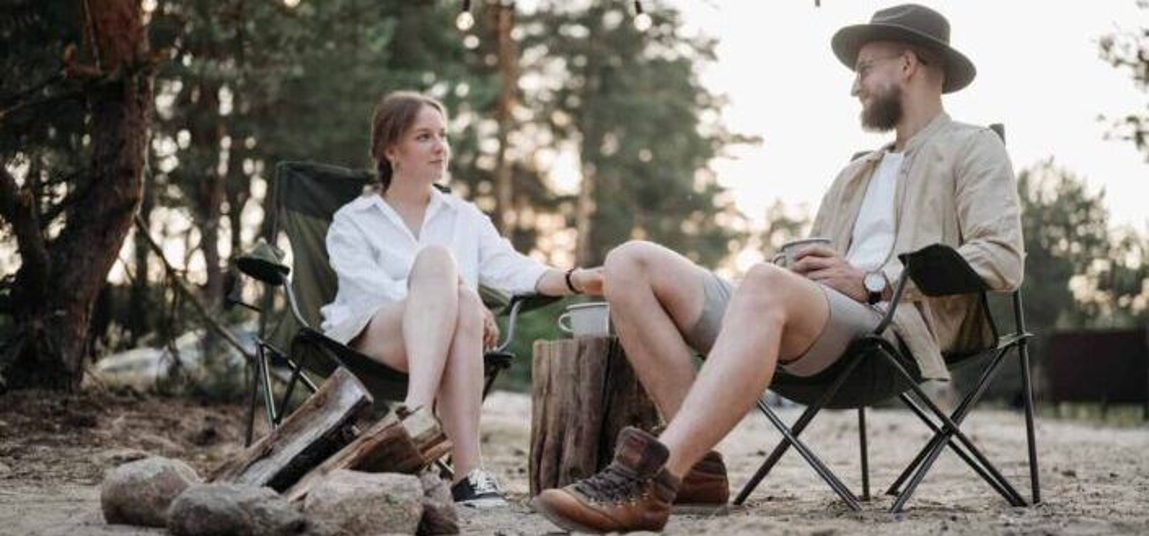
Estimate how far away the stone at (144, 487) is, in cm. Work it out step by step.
Opposite edges: (101, 482), (199, 482)
True span ~ 20.8 cm
Apparent span = 199 - 101 = 98 px
Focal length ~ 1180 px
Depth = focal length * true span / apparent span = 1180 * 20.8 / 98 = 250.4 cm
